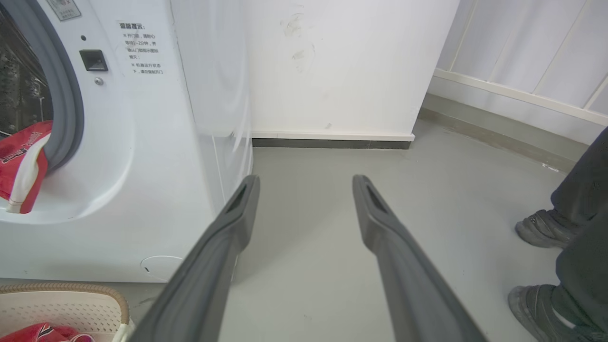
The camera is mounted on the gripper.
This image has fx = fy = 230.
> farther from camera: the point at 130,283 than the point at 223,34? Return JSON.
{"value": true}
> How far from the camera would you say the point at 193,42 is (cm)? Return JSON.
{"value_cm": 26.5}
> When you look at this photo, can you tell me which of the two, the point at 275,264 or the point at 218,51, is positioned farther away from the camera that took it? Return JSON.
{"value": "point at 275,264"}
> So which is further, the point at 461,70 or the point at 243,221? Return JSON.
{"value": "point at 461,70"}
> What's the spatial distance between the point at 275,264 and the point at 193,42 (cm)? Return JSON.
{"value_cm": 49.9}
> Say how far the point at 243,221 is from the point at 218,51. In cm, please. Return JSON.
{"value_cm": 37.9}
